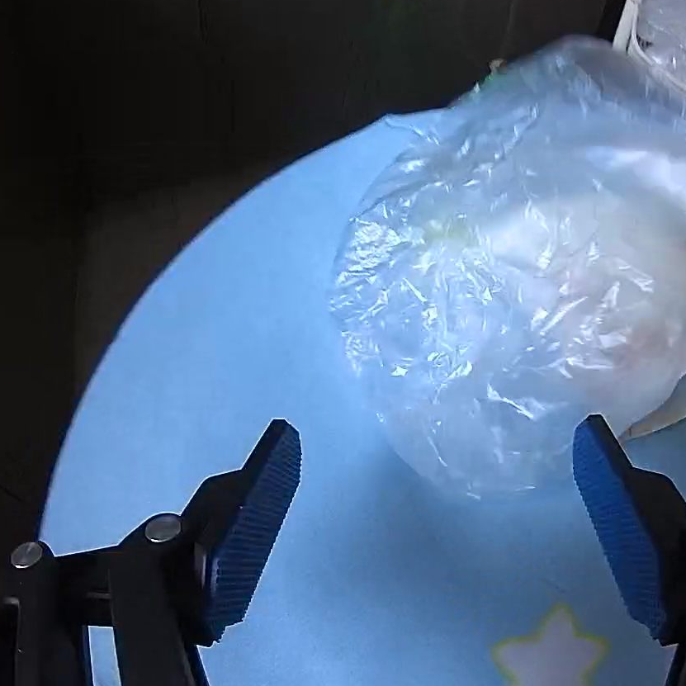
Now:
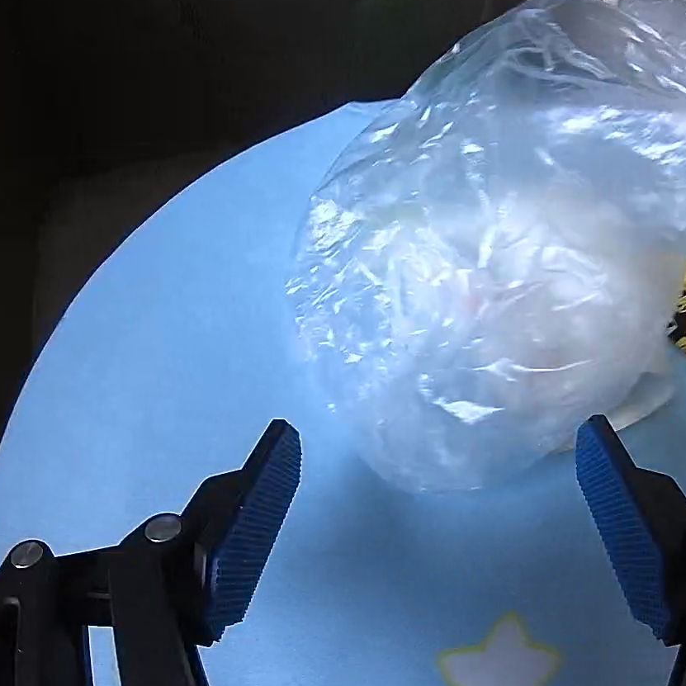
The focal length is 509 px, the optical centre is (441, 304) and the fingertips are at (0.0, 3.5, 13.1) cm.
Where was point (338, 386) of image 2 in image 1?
[384, 398]
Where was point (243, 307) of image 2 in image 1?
[289, 322]
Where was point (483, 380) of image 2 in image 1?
[546, 378]
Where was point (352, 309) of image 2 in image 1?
[398, 325]
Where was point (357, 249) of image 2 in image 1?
[403, 268]
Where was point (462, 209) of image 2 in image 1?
[514, 228]
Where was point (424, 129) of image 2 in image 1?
[465, 159]
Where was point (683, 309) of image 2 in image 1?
out of view
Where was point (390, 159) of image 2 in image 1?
[438, 184]
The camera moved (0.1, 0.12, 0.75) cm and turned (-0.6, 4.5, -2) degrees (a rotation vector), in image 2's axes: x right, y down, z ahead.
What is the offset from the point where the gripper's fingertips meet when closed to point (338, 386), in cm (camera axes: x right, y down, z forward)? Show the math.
Match in image 1: (384, 398)
Lens distortion: small
Corrected for the turn = (384, 398) rotated by (0.6, -4.5, 2) degrees = (340, 391)
Disparity in y = 391 - 386 = 5 px, too small to triangulate
Estimated depth ≈ 15.2 cm
Right of the camera = (x - centre x) · depth / focal length = (338 - 441) · 15.2 / 509 = -3.1 cm
Down from the camera = (y - centre y) · depth / focal length = (386 - 304) · 15.2 / 509 = 2.4 cm
From the fingertips = (right, down, depth) - fingertips = (-3.1, 2.4, 15.2) - (0.0, 3.5, 13.1) = (-3.1, -1.1, 2.1) cm
Between the fingers? no
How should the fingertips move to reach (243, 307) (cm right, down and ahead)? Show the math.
Match in image 1: (289, 322)
Lens distortion: small
Corrected for the turn = (289, 322) rotated by (0.6, -4.5, 2) degrees = (244, 311)
Disparity in y = 311 - 307 = 4 px, too small to triangulate
Estimated depth ≈ 17.6 cm
Right of the camera ≈ -7.2 cm
Down from the camera ≈ 0.1 cm
From the fingertips = (right, down, depth) - fingertips = (-7.2, 0.1, 17.6) - (0.0, 3.5, 13.1) = (-7.2, -3.4, 4.5) cm
Between the fingers? no
